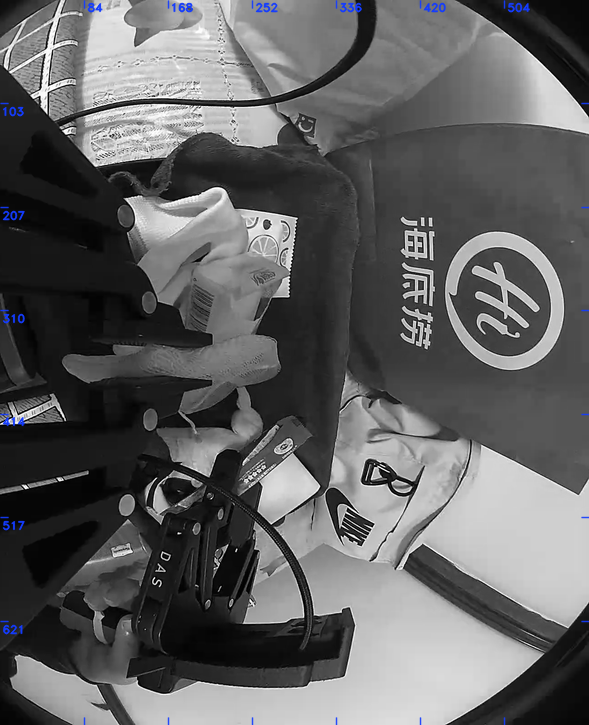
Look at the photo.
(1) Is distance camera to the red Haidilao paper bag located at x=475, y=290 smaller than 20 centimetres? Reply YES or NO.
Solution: YES
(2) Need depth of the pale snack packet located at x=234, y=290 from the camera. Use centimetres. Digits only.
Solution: 12.2
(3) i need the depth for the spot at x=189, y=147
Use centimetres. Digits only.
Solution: 11.0
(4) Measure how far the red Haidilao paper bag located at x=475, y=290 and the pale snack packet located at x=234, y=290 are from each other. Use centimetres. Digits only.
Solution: 14.4
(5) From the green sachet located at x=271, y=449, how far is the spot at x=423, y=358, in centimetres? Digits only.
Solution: 13.6
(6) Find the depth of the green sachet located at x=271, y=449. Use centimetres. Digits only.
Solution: 20.5
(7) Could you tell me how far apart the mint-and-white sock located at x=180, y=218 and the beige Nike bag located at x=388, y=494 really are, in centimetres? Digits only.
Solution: 32.0
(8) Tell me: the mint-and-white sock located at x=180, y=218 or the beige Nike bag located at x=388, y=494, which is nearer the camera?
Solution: mint-and-white sock
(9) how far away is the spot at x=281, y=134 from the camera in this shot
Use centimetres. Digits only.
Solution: 16.8
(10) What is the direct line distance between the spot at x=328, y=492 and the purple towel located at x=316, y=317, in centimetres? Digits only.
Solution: 22.2
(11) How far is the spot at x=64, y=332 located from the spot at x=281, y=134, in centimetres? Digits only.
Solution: 20.7
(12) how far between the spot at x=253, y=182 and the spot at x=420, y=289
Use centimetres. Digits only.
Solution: 13.5
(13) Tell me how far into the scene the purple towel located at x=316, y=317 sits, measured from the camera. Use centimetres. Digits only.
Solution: 22.9
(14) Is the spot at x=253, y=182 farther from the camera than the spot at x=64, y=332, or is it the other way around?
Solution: spot at x=253, y=182
